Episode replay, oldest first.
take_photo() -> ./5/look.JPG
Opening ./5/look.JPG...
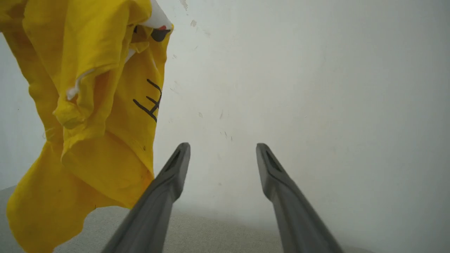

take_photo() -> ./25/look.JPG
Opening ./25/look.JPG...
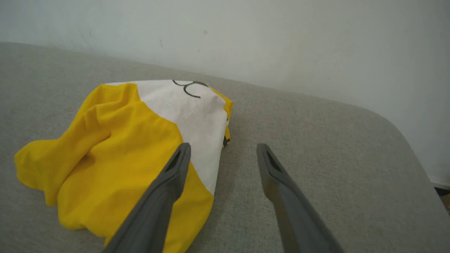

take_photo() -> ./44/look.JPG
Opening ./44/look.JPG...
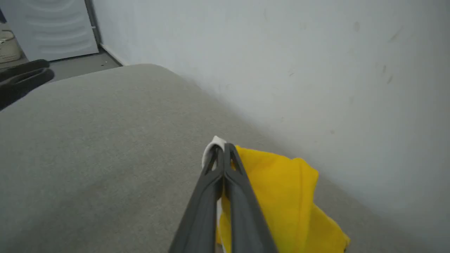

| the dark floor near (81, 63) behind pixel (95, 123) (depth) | 1053 mm |
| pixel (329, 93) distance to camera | 377 mm |
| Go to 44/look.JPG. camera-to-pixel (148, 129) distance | 355 mm |
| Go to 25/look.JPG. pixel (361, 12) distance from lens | 309 mm |
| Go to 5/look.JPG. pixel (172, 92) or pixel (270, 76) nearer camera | Pixel (270, 76) |
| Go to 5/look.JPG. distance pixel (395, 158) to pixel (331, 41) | 318 mm |
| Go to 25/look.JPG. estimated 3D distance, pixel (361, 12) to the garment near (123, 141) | 437 mm |
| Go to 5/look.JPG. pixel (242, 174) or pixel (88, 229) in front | Pixel (88, 229) |
